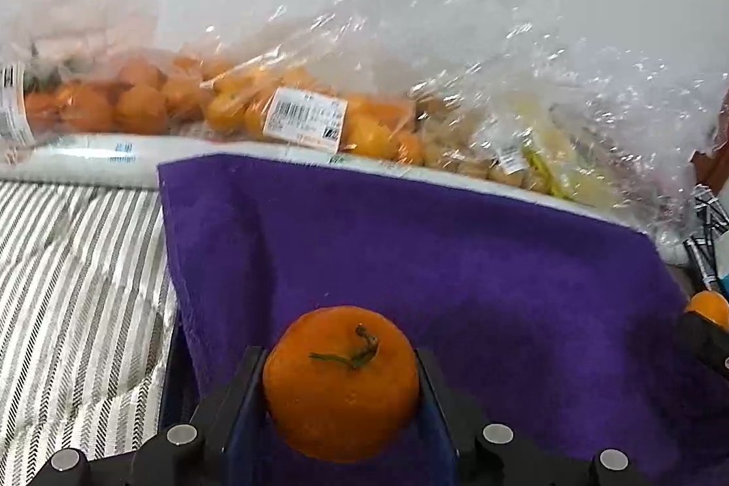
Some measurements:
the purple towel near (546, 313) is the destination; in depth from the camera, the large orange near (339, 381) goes farther
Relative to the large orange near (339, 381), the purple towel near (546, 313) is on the right in the image.
